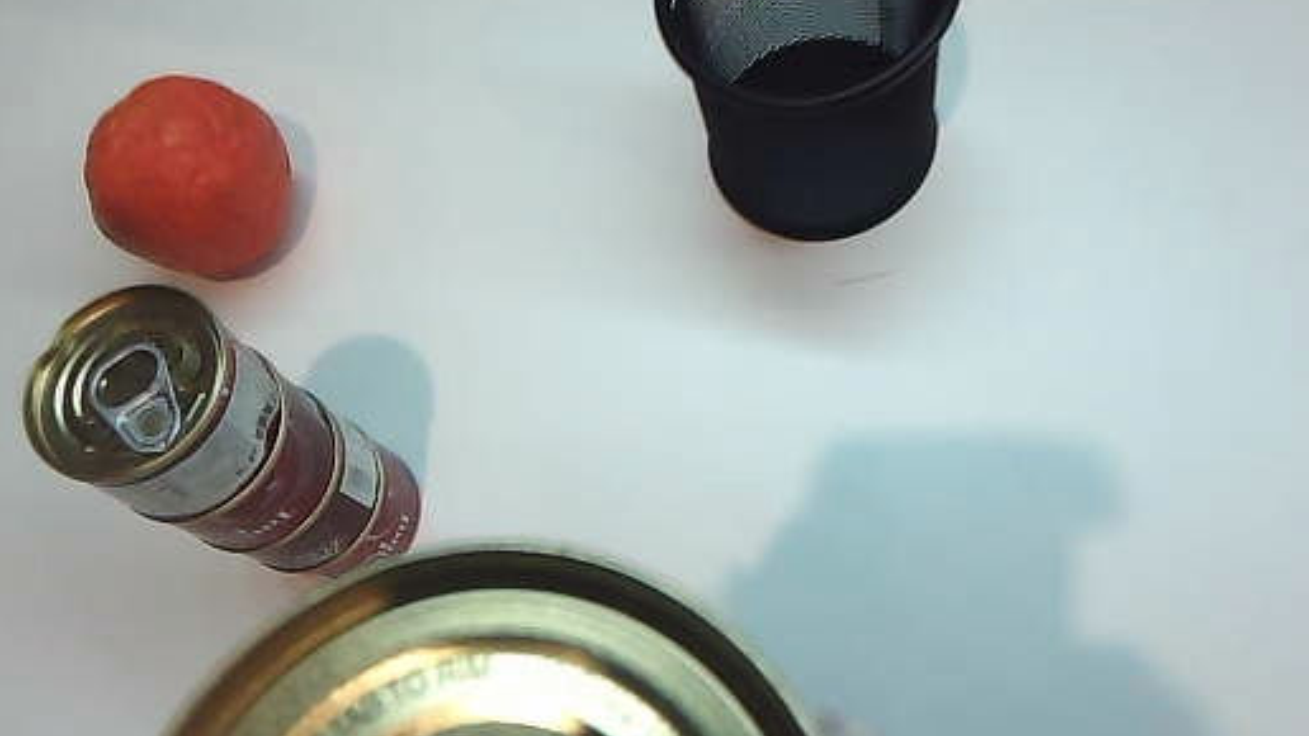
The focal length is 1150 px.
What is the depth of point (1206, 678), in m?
0.346
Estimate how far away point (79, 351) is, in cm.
30.1
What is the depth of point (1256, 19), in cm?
41.2
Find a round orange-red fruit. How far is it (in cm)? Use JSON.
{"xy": [186, 171], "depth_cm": 41.5}
